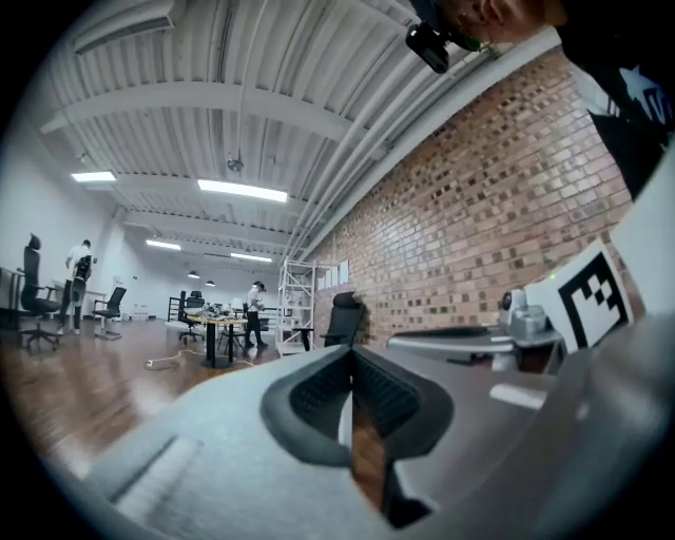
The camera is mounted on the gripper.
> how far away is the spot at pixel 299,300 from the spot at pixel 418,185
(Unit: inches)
Close to 117.9 inches.
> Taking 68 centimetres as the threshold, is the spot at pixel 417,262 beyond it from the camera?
yep
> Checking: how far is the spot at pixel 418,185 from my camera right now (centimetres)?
Somewhere near 110.3 centimetres.
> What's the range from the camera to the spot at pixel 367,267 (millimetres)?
I'd estimate 1584 millimetres.
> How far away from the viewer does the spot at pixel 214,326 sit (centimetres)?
Somewhere near 184.5 centimetres.
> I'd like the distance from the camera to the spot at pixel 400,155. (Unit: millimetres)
Maybe 1293 millimetres.
